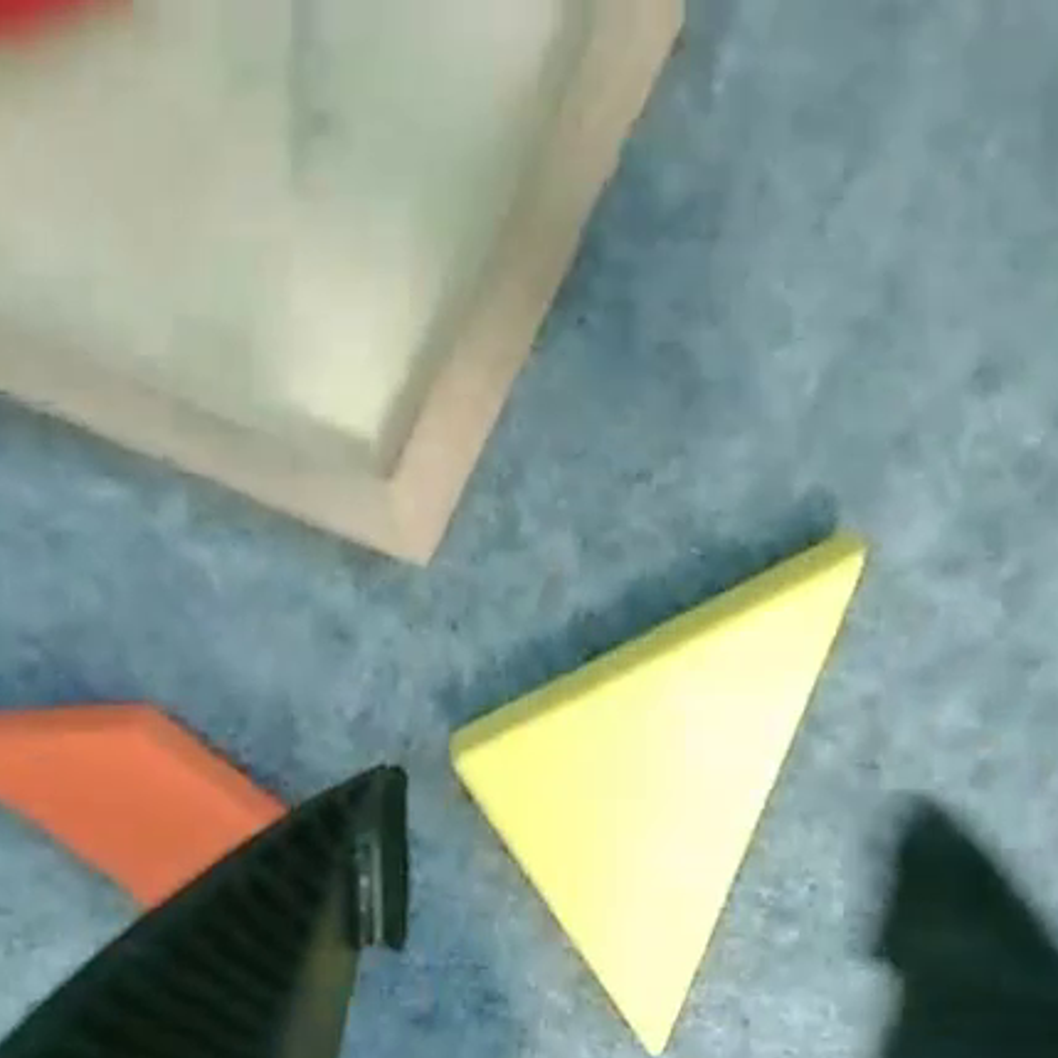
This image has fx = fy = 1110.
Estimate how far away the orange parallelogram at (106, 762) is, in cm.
17.7
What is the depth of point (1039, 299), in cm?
15.3
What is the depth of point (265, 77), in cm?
14.5
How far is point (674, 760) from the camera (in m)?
0.167
